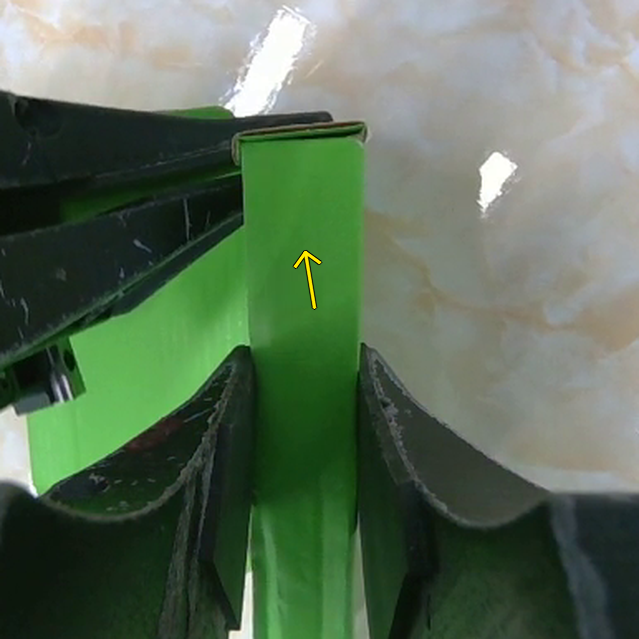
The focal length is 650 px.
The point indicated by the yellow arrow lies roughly 1.4 inches from the fingertips.
